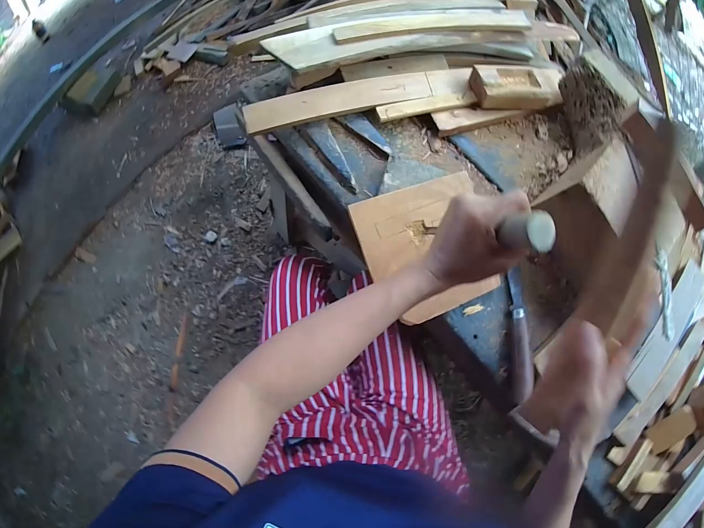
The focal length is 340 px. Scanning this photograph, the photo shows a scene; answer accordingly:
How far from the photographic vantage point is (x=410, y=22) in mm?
462

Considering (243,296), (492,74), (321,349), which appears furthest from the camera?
(243,296)

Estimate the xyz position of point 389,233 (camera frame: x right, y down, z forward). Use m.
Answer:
(0.051, -0.042, 0.460)

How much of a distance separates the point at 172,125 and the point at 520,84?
4.306 feet

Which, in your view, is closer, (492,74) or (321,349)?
(321,349)

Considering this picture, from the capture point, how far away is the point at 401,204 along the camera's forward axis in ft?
1.52

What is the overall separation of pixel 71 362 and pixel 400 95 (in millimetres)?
1586

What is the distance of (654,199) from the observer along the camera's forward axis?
168 millimetres

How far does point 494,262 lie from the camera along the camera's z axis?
277 mm

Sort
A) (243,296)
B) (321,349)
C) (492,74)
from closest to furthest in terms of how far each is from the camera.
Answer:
(321,349), (492,74), (243,296)

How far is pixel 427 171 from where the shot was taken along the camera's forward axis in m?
0.49

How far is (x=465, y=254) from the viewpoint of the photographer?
0.28m

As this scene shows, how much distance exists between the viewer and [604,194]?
0.34 meters

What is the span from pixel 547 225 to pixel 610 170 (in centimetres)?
25.7

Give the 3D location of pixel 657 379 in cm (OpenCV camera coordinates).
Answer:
(49.1, 18.8, 35.4)

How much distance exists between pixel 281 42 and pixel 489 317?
56.9 cm

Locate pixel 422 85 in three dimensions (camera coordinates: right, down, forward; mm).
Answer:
(119, -307, 518)

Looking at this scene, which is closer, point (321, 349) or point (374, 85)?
point (321, 349)

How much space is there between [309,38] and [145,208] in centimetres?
103.1

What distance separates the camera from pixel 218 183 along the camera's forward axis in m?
1.19

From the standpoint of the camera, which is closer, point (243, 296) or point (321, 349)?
point (321, 349)

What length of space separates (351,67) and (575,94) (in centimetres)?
42.3

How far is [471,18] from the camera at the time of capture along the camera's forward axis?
475 millimetres
